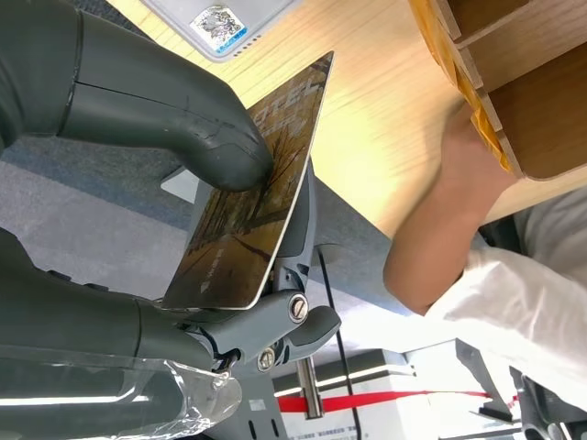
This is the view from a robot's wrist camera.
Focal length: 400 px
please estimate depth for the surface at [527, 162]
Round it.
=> That's 22 cm.
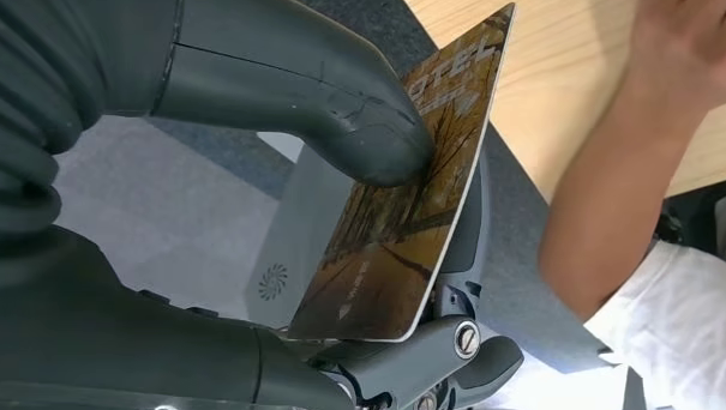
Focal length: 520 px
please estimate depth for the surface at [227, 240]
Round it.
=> That's 221 cm.
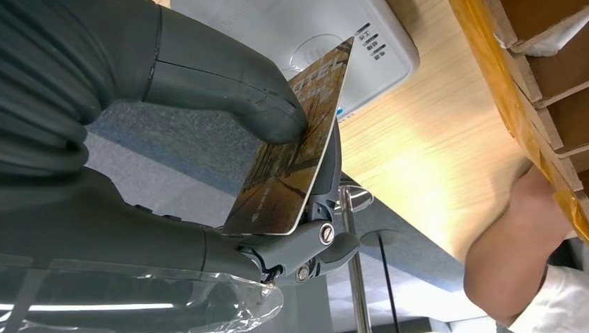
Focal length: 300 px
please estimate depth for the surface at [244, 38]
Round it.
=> That's 16 cm.
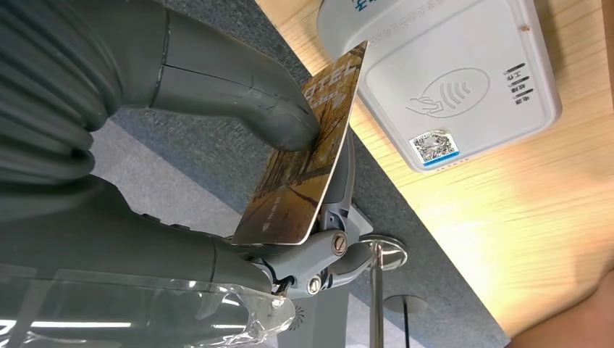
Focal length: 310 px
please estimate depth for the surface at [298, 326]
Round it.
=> That's 114 cm.
